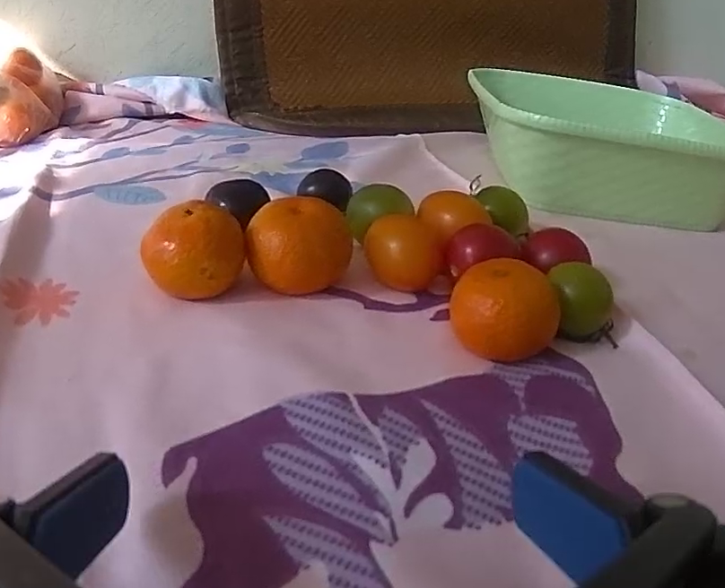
Straight-line distance, the spot at pixel 650,19 to the spot at pixel 423,5 (meters)? A rough figure will do. Digits only.
Answer:
0.26
Straight-line distance, the spot at pixel 671,158 to the spot at pixel 327,327 (meters)? A rough figure will do. Digits only.
Answer:
0.21
Straight-line distance, the spot at pixel 665,581 to the spot at pixel 117,52 (meters)? A rough figure will do. Digits only.
Answer:
0.53
Which is at less depth: the spot at pixel 650,19 or the spot at pixel 665,581?
Answer:
spot at pixel 665,581
